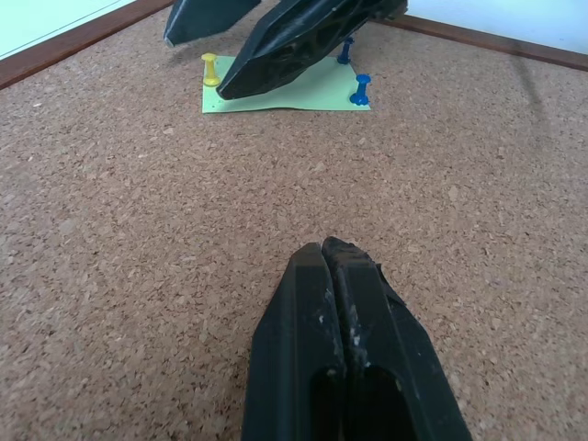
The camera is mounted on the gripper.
**Question:** Please estimate how far the point at (314, 115) lies from the blue pushpin at (361, 89). (Unit: m) Tell me briefly.
**Answer:** roughly 0.025 m

**Question:** How far does the camera sit from the blue pushpin at (361, 89) (m)? Tell me briefly.
**Answer:** Its depth is about 0.160 m.

**Question:** The point at (168, 243) to the point at (253, 83), how far (m)? Tell me briefly.
**Answer:** 0.073 m or so.

**Question:** What's nearer the camera in this picture, the point at (34, 267) or the point at (269, 118)? Tell me briefly.
**Answer:** The point at (34, 267) is nearer the lens.

**Question:** Nearer to camera: the point at (168, 243), or the point at (307, 99)? Tell me briefly.
**Answer:** Should be the point at (168, 243).

**Question:** the depth at the point at (253, 83) (m)? Tell me briefly.
**Answer:** The depth is 0.142 m.

**Question:** Between the point at (538, 258) and the point at (314, 115), which is further from where the shot was taken? Tell me briefly.
**Answer:** Looks like the point at (314, 115).

